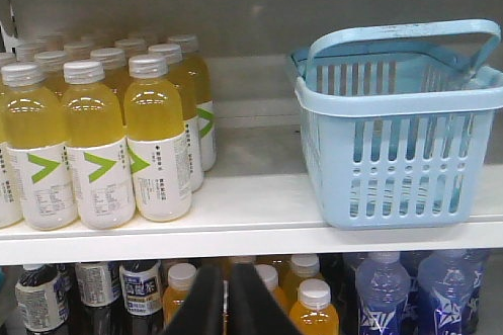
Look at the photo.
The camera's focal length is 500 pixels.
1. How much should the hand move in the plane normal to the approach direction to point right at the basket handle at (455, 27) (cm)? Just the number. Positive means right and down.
(21.2, -3.1)
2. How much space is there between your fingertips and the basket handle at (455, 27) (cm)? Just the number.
41.7
